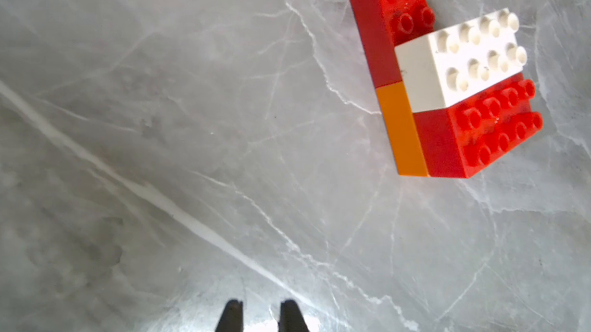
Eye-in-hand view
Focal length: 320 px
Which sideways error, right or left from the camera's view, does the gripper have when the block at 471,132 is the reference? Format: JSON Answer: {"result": "left"}
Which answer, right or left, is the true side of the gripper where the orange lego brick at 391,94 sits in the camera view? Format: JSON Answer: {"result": "right"}
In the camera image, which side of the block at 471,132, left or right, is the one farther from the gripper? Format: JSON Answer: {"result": "right"}
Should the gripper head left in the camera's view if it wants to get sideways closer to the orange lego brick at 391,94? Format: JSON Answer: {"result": "no"}
